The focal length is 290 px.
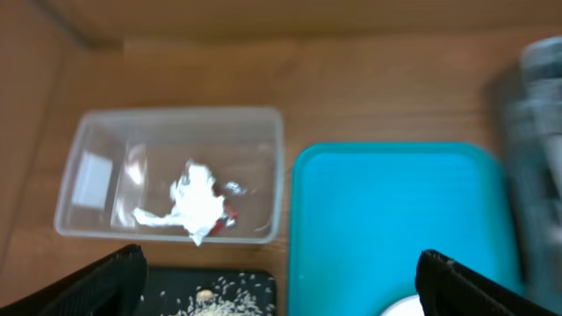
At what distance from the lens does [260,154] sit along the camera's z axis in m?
0.487

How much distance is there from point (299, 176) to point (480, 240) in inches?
10.96

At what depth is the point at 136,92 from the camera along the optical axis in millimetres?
565

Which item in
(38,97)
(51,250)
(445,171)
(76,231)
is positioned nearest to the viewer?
(76,231)

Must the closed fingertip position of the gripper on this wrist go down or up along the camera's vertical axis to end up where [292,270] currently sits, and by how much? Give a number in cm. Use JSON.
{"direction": "down", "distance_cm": 13.2}

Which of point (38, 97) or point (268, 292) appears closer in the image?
point (268, 292)

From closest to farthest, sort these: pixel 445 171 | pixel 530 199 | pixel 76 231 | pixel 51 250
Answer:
pixel 530 199
pixel 76 231
pixel 445 171
pixel 51 250

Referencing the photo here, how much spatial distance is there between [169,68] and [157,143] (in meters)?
0.164

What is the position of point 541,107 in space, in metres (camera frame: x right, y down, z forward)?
(0.332, -0.066, 0.362)

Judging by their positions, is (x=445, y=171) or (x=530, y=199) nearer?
(x=530, y=199)

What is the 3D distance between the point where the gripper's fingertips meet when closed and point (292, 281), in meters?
0.353

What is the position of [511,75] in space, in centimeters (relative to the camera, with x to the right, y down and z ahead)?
(33.7, -12.2, 41.4)

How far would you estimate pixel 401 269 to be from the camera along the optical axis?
0.408 metres

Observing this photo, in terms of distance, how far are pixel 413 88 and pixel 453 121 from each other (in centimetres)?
8.6

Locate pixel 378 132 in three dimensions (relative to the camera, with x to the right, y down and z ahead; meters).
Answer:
(0.161, -0.045, 0.476)

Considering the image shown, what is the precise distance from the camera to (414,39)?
1.705 feet

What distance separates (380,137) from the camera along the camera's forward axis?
1.551 ft

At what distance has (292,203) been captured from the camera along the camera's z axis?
45.0 centimetres

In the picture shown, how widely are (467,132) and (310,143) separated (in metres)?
0.254

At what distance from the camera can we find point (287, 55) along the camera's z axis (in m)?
0.544

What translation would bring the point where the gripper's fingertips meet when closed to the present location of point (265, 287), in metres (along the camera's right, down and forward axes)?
(-0.023, 0.158, 0.328)

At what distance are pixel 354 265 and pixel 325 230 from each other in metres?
0.065

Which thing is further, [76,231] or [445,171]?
[445,171]

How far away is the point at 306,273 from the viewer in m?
0.423

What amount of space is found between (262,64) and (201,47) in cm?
13.7

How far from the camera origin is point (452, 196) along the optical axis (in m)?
0.428

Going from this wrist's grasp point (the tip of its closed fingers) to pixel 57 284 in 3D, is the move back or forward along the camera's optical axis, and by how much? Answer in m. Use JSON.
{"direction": "back", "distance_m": 0.031}
